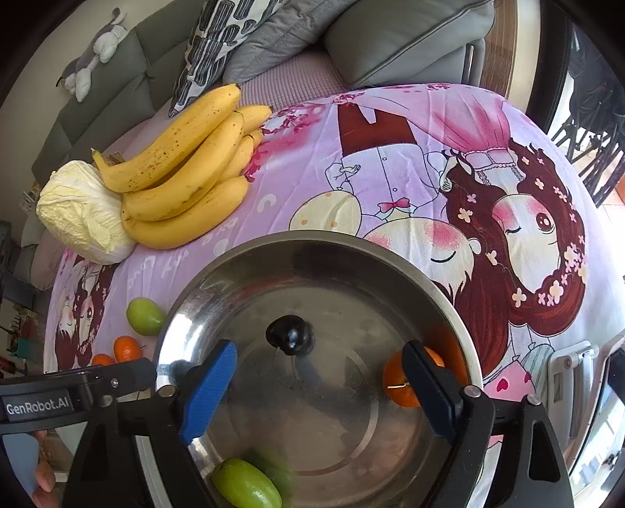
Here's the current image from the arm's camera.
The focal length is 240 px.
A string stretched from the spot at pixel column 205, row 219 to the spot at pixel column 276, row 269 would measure 11.1 cm.
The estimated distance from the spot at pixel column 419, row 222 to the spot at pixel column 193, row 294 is 18.4 cm.
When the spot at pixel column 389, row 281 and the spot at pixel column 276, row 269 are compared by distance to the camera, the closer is the spot at pixel column 389, row 281.
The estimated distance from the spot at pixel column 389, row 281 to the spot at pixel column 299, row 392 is 9.8 cm.
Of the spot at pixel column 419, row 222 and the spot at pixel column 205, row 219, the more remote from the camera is the spot at pixel column 205, row 219.
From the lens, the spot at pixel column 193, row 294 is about 17.1 cm away.
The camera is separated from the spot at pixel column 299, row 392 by 15.5 cm.
